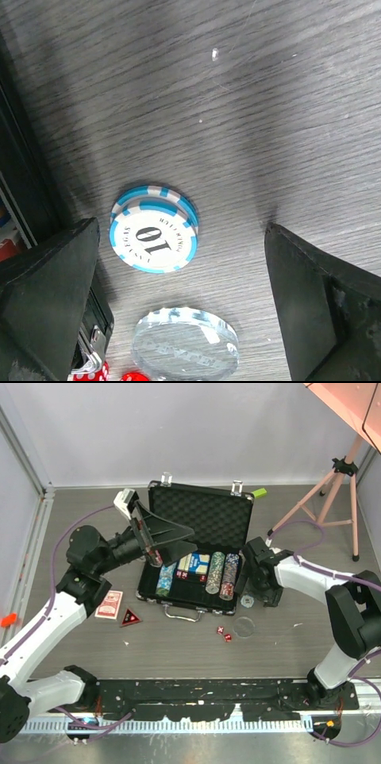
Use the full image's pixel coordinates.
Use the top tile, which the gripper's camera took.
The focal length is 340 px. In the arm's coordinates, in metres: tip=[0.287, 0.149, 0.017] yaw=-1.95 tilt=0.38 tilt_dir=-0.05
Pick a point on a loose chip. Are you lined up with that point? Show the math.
Loose chip: at (153, 240)
Going straight down, the gripper lands at: (179, 229)
Error right in the picture ≈ -0.012 m
Error up in the picture ≈ -0.007 m
Picture right, in the arm's axes = (cos(yaw), sin(yaw)) = (cos(-1.95), sin(-1.95)) = (-0.370, -0.929)
Picture up, in the arm's axes = (-sin(yaw), cos(yaw)) = (0.929, -0.370)
Move = error right × picture right + error up × picture up = -0.012 × (-0.370, -0.929) + (-0.007) × (0.929, -0.370) = (-0.002, 0.014) m
Goal = tip + move = (0.287, 0.149) + (-0.002, 0.014) = (0.285, 0.163) m
Distance to move = √((-0.002)² + 0.014²) = 0.014 m
Lined up (within 0.02 m)? 0.014 < 0.02, so yes
